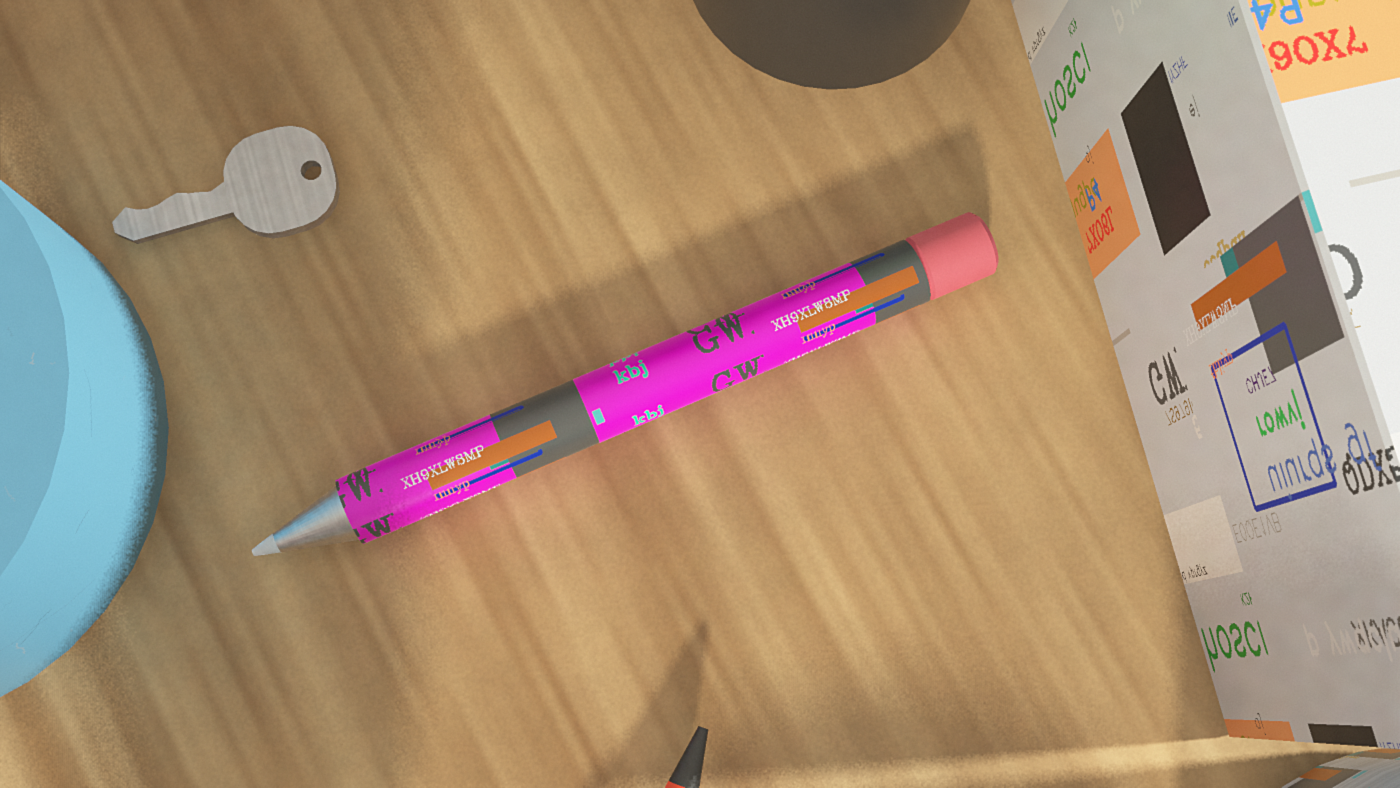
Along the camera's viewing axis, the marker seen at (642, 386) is 10.6 in out.
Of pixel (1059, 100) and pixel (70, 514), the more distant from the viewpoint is pixel (1059, 100).
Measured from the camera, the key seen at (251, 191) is 11.2 in away.
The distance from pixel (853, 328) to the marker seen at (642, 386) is 1.6 in.
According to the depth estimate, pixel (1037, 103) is 11.7 in from the camera.
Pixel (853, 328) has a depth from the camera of 10.9 in.
